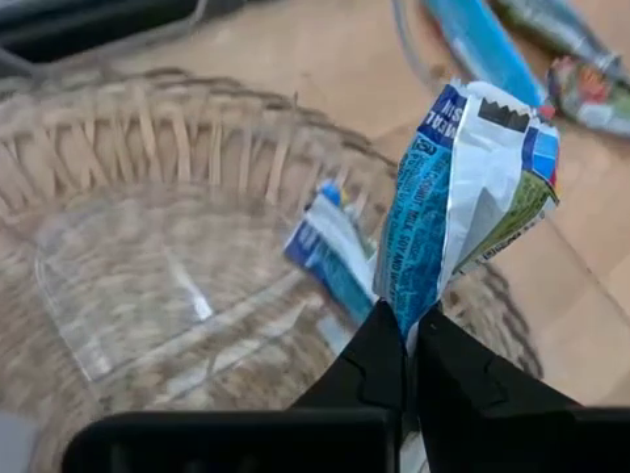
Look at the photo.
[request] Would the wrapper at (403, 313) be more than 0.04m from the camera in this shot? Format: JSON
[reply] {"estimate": true}
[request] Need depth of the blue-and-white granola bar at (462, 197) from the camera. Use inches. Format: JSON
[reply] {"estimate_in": 3.5}
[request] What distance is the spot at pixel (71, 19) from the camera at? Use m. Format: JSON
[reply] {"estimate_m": 0.235}
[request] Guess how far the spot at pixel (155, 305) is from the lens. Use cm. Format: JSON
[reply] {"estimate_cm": 19.7}
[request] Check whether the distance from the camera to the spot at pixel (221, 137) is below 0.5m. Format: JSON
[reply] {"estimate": true}
